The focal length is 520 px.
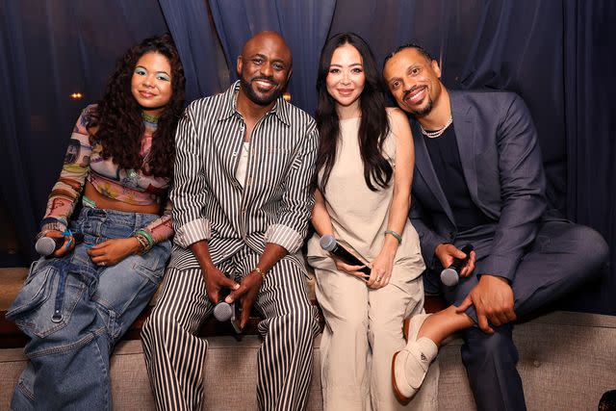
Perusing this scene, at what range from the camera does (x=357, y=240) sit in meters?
1.96

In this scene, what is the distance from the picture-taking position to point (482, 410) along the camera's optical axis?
1.70 m

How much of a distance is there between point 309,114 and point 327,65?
267mm

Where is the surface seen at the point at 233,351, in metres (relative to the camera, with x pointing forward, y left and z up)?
(1.80, 0.26, -0.51)

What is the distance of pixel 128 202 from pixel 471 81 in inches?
58.7

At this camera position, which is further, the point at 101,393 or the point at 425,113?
the point at 425,113

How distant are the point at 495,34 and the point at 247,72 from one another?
1055 mm

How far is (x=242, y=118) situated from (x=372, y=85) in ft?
1.69

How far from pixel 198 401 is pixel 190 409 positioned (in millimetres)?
65

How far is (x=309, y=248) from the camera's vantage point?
2.02 metres

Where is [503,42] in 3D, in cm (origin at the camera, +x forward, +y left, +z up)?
(215, -82, 68)

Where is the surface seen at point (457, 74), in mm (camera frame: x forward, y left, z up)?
(2219, -641, 561)

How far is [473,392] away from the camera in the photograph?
1.76 meters

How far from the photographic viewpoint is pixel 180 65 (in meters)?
2.05

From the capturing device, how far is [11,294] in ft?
6.81

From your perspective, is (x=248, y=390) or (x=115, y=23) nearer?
(x=248, y=390)

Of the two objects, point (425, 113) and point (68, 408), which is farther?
point (425, 113)

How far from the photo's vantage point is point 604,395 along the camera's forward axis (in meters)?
1.37

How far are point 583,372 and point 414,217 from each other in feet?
2.66

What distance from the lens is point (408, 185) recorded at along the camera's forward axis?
6.46ft

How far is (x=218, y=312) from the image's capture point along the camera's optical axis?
63.8 inches
